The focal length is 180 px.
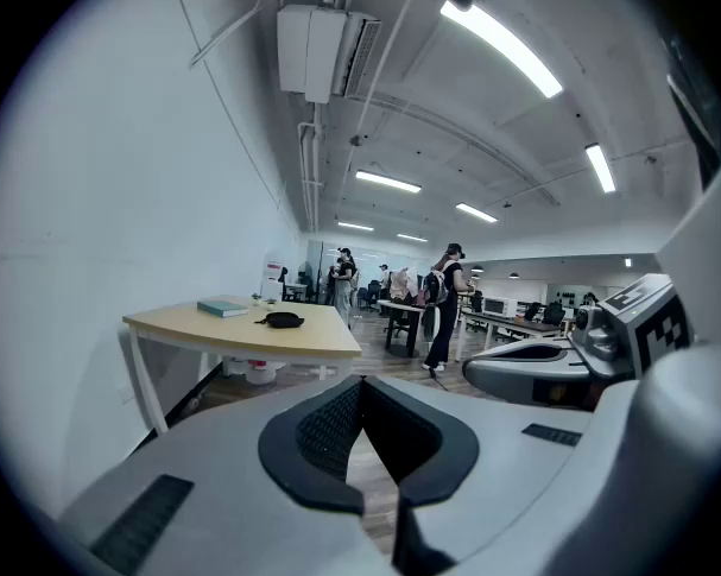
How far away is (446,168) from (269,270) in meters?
4.108

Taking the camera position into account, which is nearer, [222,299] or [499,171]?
[222,299]

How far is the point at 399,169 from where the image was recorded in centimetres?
365.7

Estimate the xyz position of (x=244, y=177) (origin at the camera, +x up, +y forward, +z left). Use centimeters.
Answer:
(112.2, 146.6, 118.9)

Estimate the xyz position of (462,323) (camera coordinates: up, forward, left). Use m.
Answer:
(-0.545, 2.472, -1.544)

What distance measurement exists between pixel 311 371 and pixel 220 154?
217.4 cm

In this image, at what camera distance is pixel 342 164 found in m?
3.776

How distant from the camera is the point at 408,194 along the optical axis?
15.407 feet

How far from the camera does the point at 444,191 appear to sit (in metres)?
4.174

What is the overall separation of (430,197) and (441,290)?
3.859 meters

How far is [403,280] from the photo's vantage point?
2586mm

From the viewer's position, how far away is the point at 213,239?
3.889 ft

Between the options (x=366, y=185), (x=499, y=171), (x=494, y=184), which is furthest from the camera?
(x=366, y=185)

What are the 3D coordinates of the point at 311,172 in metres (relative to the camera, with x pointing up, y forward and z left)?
(2.066, 2.826, 0.878)

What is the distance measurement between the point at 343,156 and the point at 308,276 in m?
3.557

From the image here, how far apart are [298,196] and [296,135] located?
2.092 m

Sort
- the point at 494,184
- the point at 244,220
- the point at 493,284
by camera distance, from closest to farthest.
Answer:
the point at 244,220, the point at 494,184, the point at 493,284

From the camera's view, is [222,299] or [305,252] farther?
[305,252]

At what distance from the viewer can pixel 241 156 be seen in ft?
4.237

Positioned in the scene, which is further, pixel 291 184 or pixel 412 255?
pixel 412 255

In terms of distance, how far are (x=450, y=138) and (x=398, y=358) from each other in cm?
380.0

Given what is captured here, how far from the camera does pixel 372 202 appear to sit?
554.0 centimetres

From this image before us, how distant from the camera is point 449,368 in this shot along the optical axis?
2.219m
